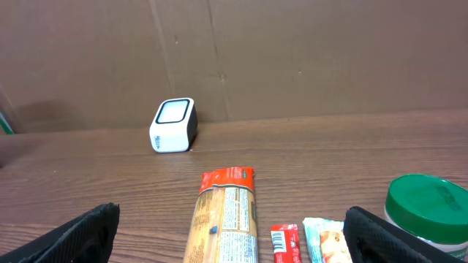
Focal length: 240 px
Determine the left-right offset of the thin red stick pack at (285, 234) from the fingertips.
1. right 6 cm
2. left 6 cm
1.
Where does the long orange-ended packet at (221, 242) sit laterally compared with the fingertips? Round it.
Left 1 cm.
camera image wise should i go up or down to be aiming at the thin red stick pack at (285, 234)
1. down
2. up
1.
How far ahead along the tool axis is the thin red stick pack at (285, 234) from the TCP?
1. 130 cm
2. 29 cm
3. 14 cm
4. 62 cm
3.
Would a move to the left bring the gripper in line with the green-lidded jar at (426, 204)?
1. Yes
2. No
2.
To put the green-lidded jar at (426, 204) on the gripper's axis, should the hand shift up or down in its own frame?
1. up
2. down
2.
